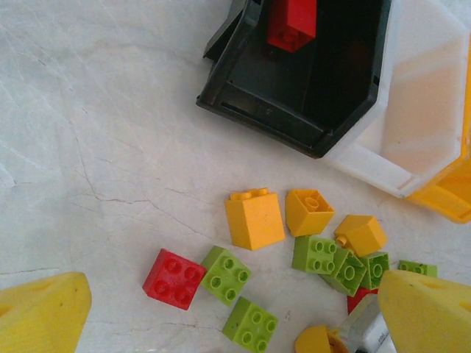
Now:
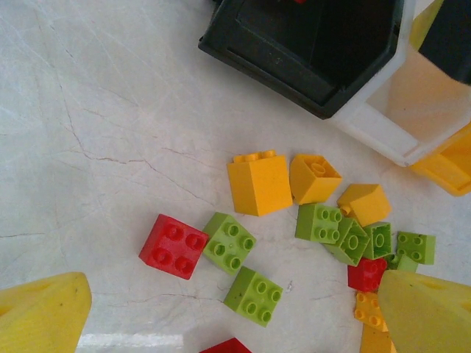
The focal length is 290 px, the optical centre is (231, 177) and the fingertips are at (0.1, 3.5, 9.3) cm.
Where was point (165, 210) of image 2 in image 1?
[166, 245]
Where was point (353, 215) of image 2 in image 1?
[349, 245]
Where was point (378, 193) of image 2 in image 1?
[373, 224]
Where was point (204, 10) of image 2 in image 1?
[203, 67]
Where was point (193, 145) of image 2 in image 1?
[193, 184]
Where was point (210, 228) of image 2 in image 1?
[208, 261]
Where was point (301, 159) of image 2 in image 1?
[295, 194]
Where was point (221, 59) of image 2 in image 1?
[216, 113]
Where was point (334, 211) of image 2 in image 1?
[328, 243]
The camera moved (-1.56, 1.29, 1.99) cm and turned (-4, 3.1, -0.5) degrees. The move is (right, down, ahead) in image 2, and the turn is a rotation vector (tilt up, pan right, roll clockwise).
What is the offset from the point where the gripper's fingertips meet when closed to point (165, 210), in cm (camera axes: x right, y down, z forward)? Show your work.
Match in image 1: (166, 245)
Lens distortion: small
Corrected for the turn = (166, 245) rotated by (4, -3.1, 0.5) degrees = (150, 224)
Shift in x = 150 - 165 = -15 px
Pixels from centre = 150 - 231 = -81 px
Depth = (focal length · move right - pixels from centre · move ahead) / shift = (290 · (-1.56) - (-81) · 1.99) / (-15) = (-452.4 - (-161.19)) / (-15) = -291.21 / (-15) = 19.4 cm
Right of the camera = (x - centre x) · depth / focal length = (165 - 231) · 19.4 / 290 = -4.4 cm
Down from the camera = (y - centre y) · depth / focal length = (210 - 177) · 19.4 / 290 = 2.2 cm
From the fingertips = (right, down, depth) - fingertips = (-4.4, 2.2, 19.4) - (0.1, 3.5, 9.3) = (-4.5, -1.3, 10.1) cm
Would the fingertips close on that exact spot? no
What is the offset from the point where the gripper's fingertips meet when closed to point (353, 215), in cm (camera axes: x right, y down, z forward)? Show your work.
Match in image 1: (349, 245)
Lens distortion: small
Corrected for the turn = (349, 245) rotated by (4, -3.1, 0.5) degrees = (329, 224)
Shift in x = 329 - 353 = -24 px
Pixels from centre = 329 - 231 = 98 px
Depth = (focal length · move right - pixels from centre · move ahead) / shift = (290 · (-1.56) - 98 · 1.99) / (-24) = (-452.4 - 195.02) / (-24) = -647.42 / (-24) = 27.0 cm
Right of the camera = (x - centre x) · depth / focal length = (353 - 231) · 27.0 / 290 = 11.4 cm
Down from the camera = (y - centre y) · depth / focal length = (215 - 177) · 27.0 / 290 = 3.5 cm
From the fingertips = (right, down, depth) - fingertips = (11.4, 3.5, 27.0) - (0.1, 3.5, 9.3) = (11.3, 0.0, 17.7) cm
Would the fingertips close on that exact spot? no
